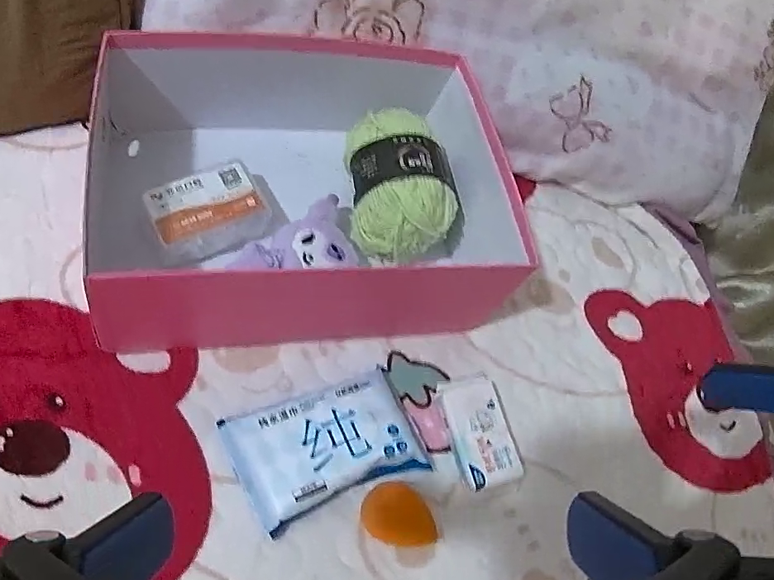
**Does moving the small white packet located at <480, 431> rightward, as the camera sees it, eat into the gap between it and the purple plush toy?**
No.

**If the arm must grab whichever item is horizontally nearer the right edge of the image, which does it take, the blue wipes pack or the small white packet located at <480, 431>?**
The small white packet.

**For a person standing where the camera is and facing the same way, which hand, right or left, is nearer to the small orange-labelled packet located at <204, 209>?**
Left.

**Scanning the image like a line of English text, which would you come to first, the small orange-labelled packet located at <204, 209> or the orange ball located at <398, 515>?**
The small orange-labelled packet.

